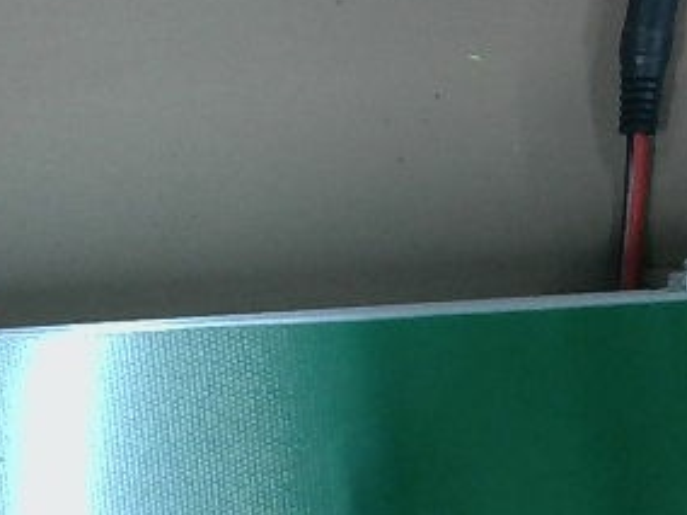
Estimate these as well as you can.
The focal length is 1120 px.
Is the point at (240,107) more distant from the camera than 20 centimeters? yes
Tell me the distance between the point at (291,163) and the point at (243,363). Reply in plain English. 7.7 centimeters
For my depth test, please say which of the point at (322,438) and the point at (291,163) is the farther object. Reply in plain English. The point at (291,163), it's more distant.
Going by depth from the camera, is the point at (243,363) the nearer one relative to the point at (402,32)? yes
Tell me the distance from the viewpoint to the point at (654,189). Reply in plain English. 24.7 centimeters or so.
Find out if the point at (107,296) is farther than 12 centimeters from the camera yes
